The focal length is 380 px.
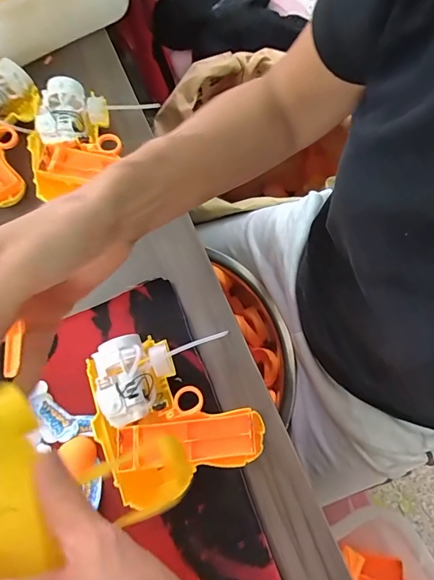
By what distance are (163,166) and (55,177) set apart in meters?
0.18

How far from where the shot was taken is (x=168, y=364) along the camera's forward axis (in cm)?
33.9

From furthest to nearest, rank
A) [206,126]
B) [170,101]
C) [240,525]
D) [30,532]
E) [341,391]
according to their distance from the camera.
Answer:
[170,101], [341,391], [240,525], [206,126], [30,532]

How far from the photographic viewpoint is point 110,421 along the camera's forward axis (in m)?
0.32

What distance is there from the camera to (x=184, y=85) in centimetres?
58.6

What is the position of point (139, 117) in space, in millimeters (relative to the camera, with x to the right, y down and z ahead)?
(-80, -190, 426)

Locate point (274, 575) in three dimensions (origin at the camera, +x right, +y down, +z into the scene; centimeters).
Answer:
(5.0, 23.1, 30.6)

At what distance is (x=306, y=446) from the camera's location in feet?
1.55

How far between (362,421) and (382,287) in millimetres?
244

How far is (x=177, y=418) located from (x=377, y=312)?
0.19 m

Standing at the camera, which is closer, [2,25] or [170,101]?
[2,25]

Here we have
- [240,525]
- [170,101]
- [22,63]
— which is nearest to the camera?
[240,525]

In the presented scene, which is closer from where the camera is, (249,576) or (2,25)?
(249,576)

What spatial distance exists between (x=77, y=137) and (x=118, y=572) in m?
0.37

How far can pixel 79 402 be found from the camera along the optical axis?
0.37 meters

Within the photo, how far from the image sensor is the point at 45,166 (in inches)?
15.70

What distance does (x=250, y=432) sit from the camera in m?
0.32

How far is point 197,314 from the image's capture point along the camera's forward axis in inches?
14.75

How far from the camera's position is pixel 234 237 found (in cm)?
56.9

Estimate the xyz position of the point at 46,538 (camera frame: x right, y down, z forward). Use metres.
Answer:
(-0.077, 0.116, 0.191)

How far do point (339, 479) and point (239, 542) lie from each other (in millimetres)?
205

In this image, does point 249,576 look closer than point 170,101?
Yes

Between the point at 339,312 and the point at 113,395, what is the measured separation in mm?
205
